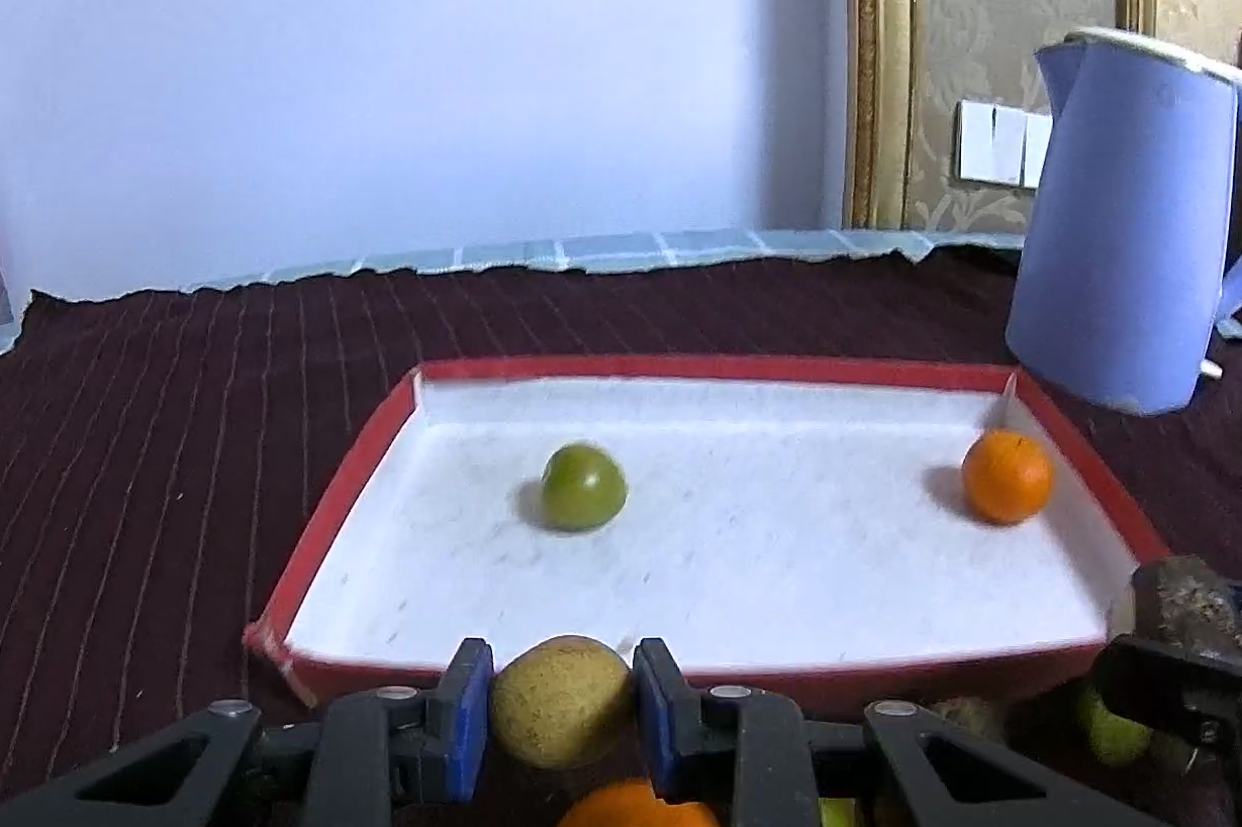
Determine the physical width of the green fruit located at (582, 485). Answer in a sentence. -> The green fruit located at (582, 485) measures 3.4 centimetres across.
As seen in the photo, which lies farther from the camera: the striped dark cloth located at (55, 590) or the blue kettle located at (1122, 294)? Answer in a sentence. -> In terms of distance to the camera, between the striped dark cloth located at (55, 590) and the blue kettle located at (1122, 294) the larger belongs to the blue kettle.
